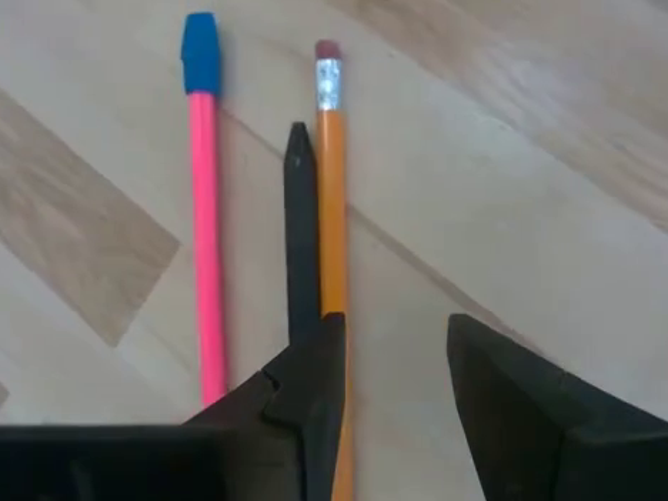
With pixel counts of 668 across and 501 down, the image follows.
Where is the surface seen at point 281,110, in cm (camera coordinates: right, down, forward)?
(-1.6, -4.3, 14.3)

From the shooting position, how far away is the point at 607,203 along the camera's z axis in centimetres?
11.9

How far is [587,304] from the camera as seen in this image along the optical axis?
0.12 meters

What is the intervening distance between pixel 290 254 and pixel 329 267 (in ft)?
0.04

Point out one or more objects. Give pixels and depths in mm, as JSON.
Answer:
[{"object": "orange pencil", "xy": [333, 206], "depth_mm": 136}, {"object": "black pen", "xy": [301, 233], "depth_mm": 139}]

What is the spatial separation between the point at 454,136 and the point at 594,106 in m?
0.04

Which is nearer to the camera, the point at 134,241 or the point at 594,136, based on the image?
the point at 594,136

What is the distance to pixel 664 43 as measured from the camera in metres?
0.11

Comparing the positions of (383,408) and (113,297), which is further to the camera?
(113,297)

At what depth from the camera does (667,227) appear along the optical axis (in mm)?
115

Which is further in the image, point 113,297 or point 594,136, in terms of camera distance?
point 113,297

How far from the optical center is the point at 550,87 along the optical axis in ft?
0.40

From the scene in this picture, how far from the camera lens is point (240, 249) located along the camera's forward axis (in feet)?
0.49

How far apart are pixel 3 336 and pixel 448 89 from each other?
0.18 meters

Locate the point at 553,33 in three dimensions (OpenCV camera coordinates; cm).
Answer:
(5.9, -5.8, 12.1)

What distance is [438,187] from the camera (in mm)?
131

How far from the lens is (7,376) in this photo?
17.8 centimetres

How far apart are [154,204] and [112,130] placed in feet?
0.10
